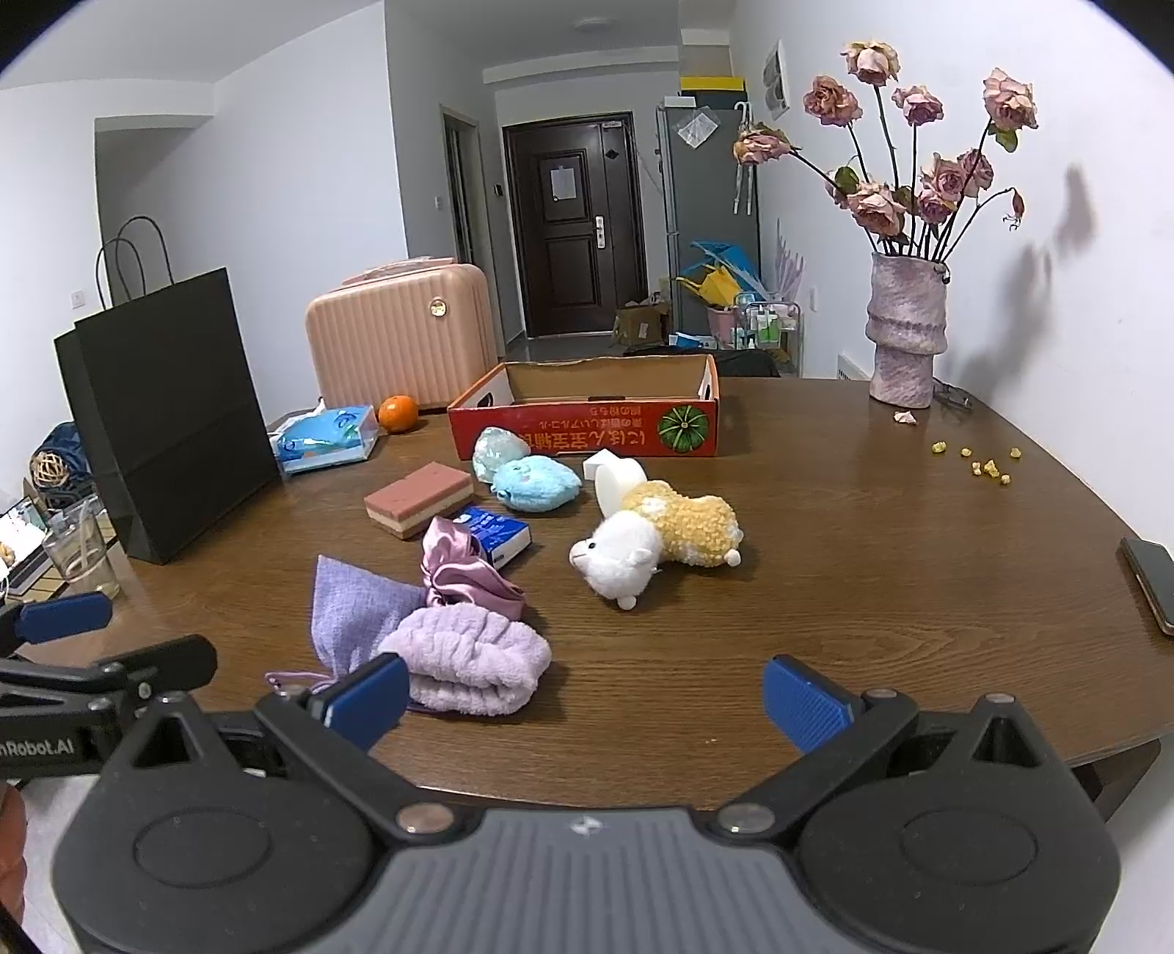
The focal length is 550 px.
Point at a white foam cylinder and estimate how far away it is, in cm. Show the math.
Pixel: (617, 475)
Endpoints: (597, 500), (634, 460)
Size in the image = √((634 − 597)² + (500 − 460)²) = 54 px
Actual size ≈ 5.2 cm
Depth = focal length × actual size ÷ size in the image = 550 × 5.2 ÷ 54 = 53.0 cm
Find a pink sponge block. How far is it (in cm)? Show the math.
Pixel: (430, 492)
Endpoints: (377, 522), (468, 474)
Size in the image = √((468 − 377)² + (522 − 474)²) = 103 px
Actual size ≈ 11.0 cm
Depth = focal length × actual size ÷ size in the image = 550 × 11.0 ÷ 103 = 58.7 cm
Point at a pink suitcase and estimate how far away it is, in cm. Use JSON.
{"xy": [405, 326], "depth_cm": 79.9}
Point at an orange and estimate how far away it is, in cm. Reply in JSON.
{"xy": [397, 412], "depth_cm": 80.0}
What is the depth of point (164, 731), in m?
0.065
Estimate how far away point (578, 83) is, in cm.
365.0
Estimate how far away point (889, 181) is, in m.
1.019
